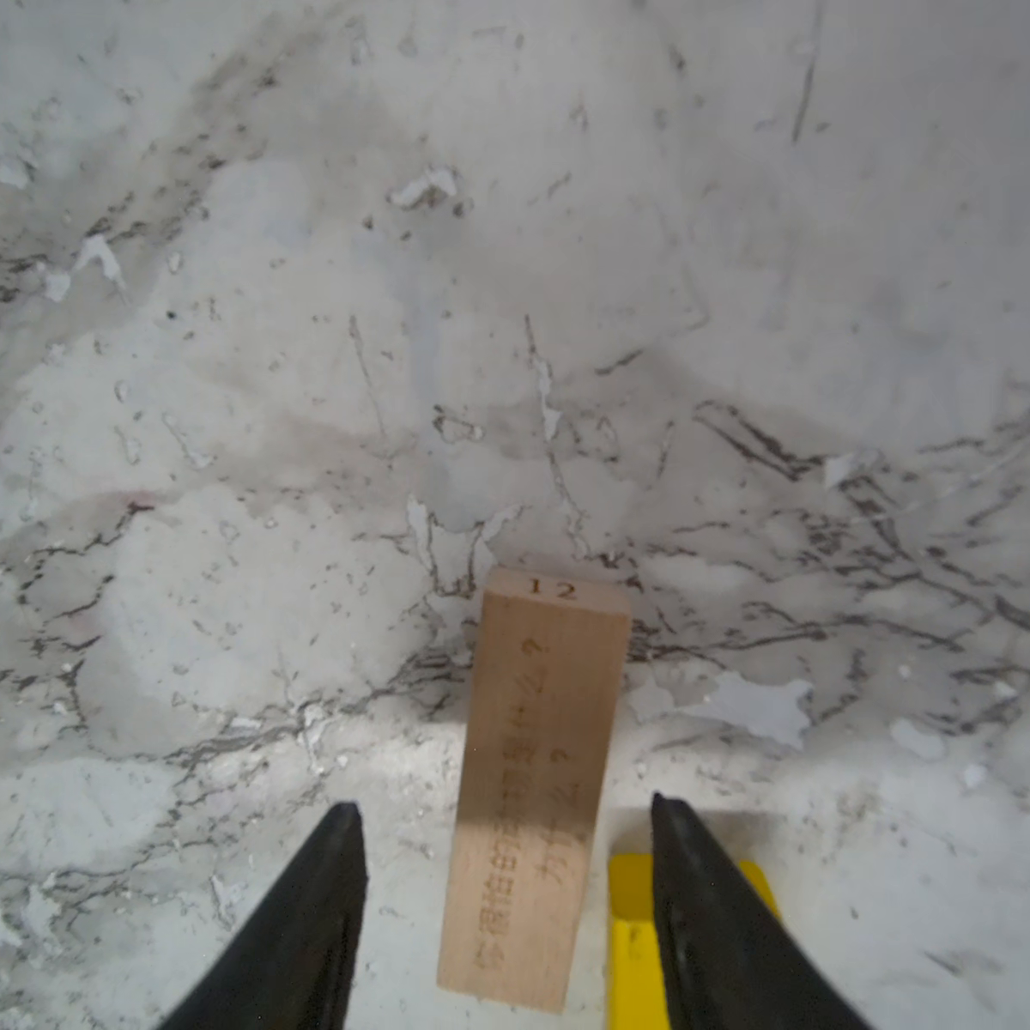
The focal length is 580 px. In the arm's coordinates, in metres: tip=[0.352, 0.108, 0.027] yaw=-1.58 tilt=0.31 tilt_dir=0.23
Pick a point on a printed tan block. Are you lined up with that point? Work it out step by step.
Printed tan block: pixel (535, 785)
Spot straight below the gripper: (498, 813)
Offset right in the image ≈ 0.006 m
Offset up in the image ≈ 0.005 m
Image right, in the arm's axes = (cos(yaw), sin(yaw)) = (cos(-1.58), sin(-1.58)) = (-0.009, -1.000)
Image up, in the arm's axes = (-sin(yaw), cos(yaw)) = (1.000, -0.009)
Move = offset right · image right + offset up · image up = 0.006 · (-0.009, -1.000) + 0.005 · (1.000, -0.009) = (0.005, -0.006) m
Goal = tip + move = (0.352, 0.108) + (0.005, -0.006) = (0.357, 0.102) m
Distance to move = √(0.005² + (-0.006)²) = 0.008 m
Lined up (within 0.02 m)? 0.008 < 0.02, so yes
